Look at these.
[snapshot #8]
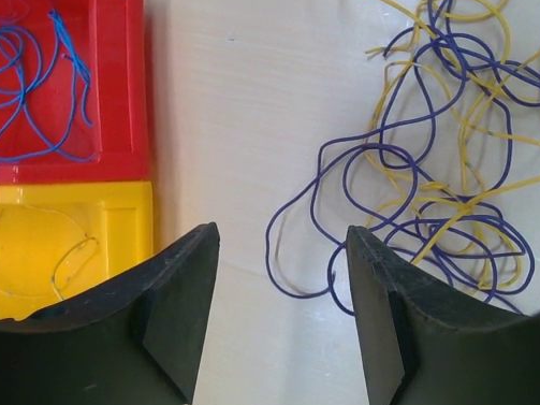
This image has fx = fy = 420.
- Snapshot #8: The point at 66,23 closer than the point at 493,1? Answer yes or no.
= No.
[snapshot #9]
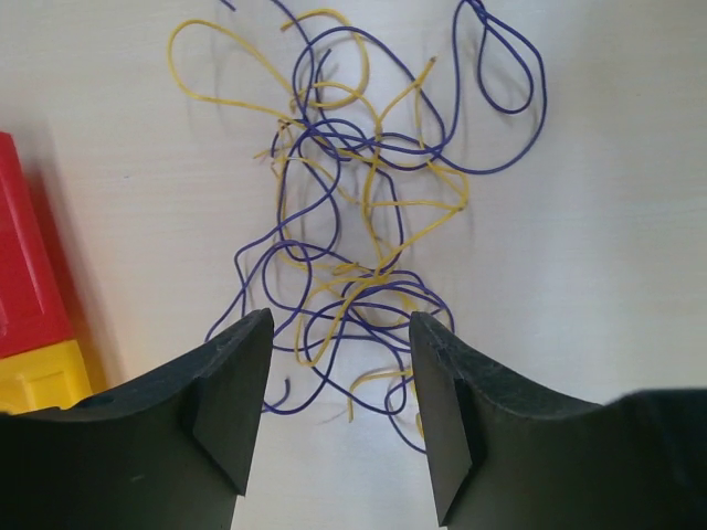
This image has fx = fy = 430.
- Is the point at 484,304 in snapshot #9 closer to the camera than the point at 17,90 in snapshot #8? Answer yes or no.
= Yes.
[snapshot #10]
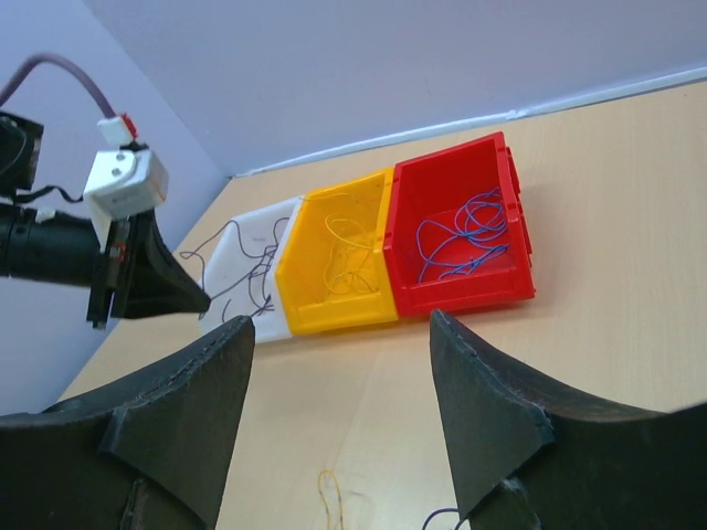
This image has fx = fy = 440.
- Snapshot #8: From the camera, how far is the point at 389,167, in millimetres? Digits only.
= 228
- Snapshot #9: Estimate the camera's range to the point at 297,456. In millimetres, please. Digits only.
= 254
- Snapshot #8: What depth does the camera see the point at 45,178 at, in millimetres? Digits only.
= 222
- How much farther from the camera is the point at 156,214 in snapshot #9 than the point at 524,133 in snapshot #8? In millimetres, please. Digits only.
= 51
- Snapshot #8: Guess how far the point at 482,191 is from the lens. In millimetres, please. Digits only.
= 213
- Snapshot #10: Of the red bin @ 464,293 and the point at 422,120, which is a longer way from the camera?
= point at 422,120
